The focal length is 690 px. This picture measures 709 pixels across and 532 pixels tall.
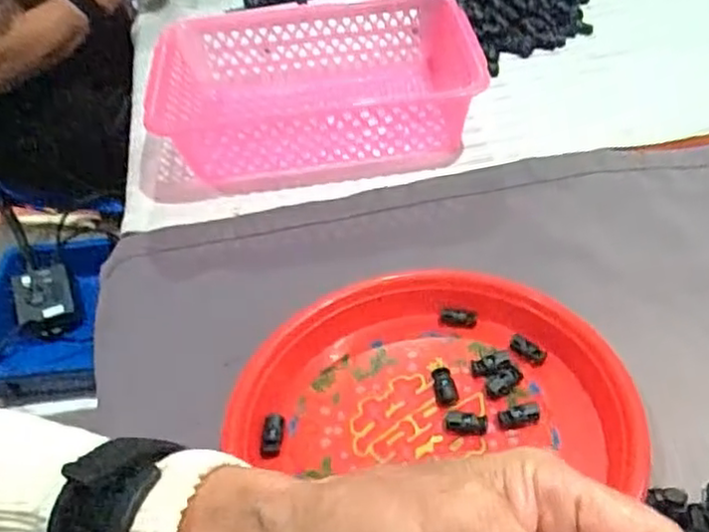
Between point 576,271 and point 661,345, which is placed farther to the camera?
point 576,271

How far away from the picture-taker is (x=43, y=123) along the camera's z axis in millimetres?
936

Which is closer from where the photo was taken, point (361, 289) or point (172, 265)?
point (361, 289)

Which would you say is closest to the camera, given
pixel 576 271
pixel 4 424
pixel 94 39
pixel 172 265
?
pixel 4 424

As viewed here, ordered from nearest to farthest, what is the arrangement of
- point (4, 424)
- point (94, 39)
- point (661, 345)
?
point (4, 424) → point (661, 345) → point (94, 39)

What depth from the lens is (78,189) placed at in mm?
1062

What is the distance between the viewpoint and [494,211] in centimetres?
60.6

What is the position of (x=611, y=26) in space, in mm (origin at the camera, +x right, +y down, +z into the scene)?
(312, -288, 831)

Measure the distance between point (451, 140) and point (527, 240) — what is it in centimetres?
14.2

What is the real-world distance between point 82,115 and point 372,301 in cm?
56.6

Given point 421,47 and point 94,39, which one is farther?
point 94,39

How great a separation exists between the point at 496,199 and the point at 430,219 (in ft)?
0.212

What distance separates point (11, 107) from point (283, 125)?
0.487 meters

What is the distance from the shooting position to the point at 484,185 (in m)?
0.627

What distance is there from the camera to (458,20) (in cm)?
74.4

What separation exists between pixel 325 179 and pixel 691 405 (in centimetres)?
38.3

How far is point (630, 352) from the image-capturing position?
475 mm

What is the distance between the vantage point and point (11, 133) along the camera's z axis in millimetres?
981

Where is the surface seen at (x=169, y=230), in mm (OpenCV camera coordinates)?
(-164, -30, 634)

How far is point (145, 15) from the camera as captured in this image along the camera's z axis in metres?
0.976

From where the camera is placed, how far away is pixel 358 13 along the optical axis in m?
0.757

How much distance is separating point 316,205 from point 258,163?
0.081 meters

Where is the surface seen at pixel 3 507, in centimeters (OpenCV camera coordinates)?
(-12.6, 8.8, 25.3)
